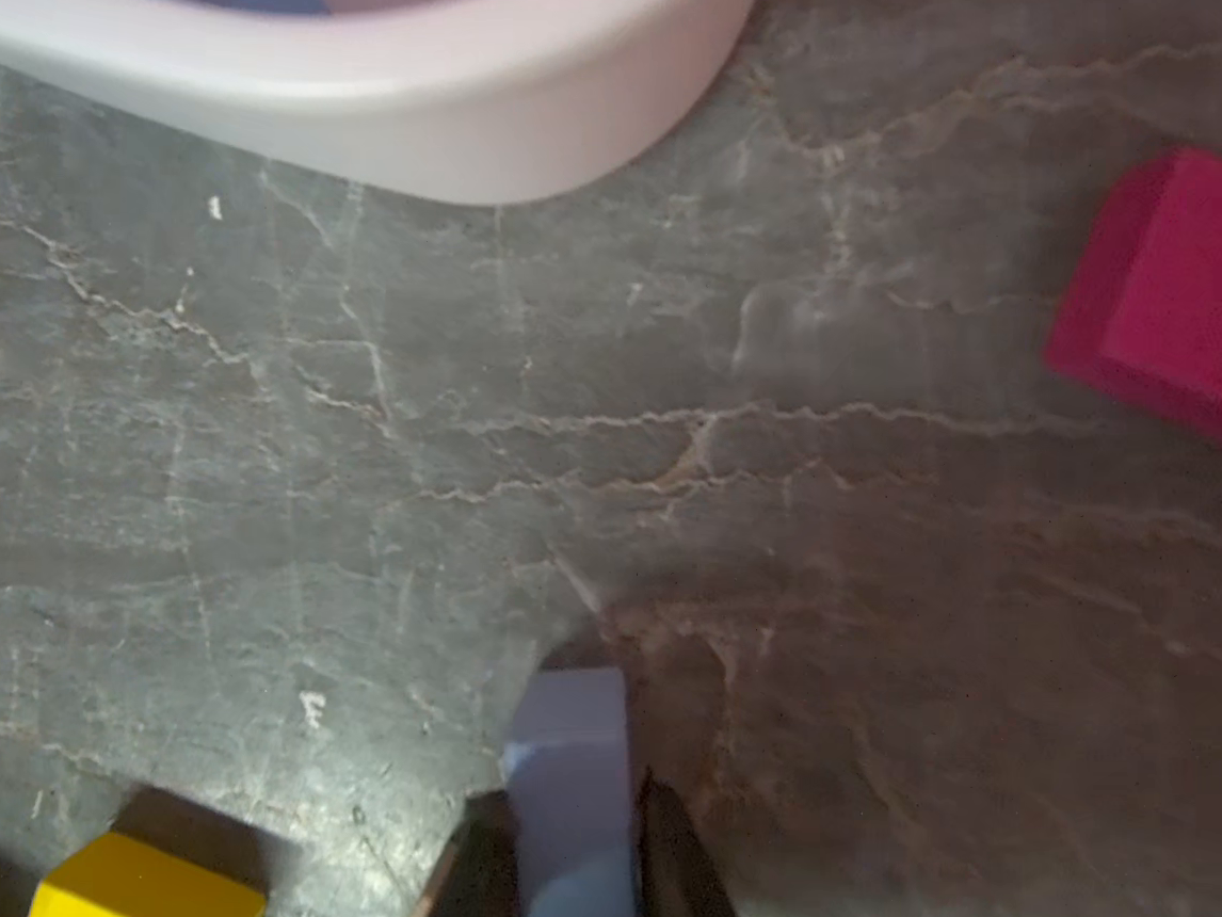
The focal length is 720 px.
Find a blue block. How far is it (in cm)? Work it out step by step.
Location: (571, 735)
Opposite edges: (518, 845), (633, 836)
Size in the image = sqrt((633 - 518)**2 + (845 - 836)**2) = 115 px
Physical size ~ 1.4 cm
Distance from the camera = focal length * physical size / size in the image = 720 * 1.4 / 115 = 8.8 cm
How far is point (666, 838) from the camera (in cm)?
8.3
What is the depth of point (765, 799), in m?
0.112
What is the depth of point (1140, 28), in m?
0.110
